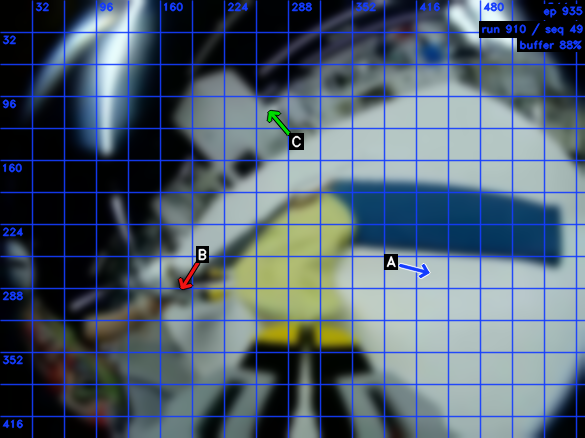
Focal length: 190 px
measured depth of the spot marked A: 17.2 centimetres
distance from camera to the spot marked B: 35.0 centimetres
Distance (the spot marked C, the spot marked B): 354.3 centimetres
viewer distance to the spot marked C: 300.3 centimetres
